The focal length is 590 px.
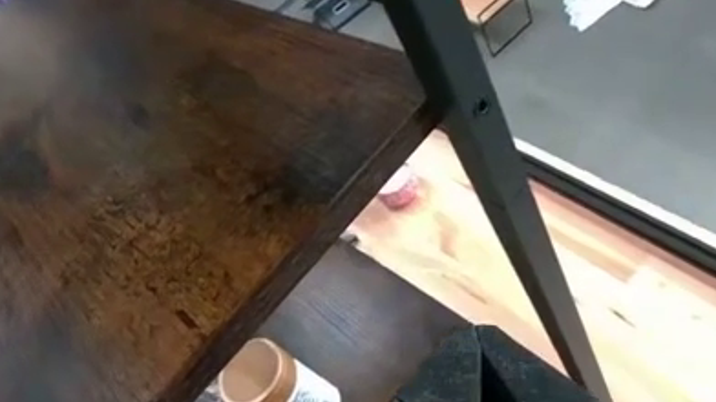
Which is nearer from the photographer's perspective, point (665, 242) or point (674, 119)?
point (665, 242)

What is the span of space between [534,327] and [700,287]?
0.173m

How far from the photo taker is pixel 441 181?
80.3cm

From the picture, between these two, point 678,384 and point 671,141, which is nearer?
point 678,384

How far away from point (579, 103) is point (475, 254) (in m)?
1.313

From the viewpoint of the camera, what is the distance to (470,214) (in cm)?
74.6

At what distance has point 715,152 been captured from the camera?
1522 millimetres

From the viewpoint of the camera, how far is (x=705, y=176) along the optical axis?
4.900 feet

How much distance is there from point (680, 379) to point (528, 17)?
1890 mm

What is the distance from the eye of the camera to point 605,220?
2.152 feet

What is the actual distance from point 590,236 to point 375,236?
28.2 cm

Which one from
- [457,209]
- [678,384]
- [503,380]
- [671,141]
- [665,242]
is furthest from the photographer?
[671,141]

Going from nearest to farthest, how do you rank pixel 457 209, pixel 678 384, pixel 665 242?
1. pixel 678 384
2. pixel 665 242
3. pixel 457 209

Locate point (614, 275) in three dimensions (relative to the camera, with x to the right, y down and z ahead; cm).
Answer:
(27.8, 8.0, 61.2)

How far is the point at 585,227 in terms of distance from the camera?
0.663 meters

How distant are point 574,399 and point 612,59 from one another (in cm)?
203.8

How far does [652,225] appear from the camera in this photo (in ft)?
2.013

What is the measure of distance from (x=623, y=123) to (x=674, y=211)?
355mm

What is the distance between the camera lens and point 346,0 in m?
2.837

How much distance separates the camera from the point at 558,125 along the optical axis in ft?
5.989

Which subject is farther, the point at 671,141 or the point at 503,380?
the point at 671,141

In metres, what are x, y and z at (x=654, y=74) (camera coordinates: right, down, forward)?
(0.914, -0.392, 1.768)

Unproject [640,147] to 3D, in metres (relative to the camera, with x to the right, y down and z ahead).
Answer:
(0.810, -0.156, 1.639)
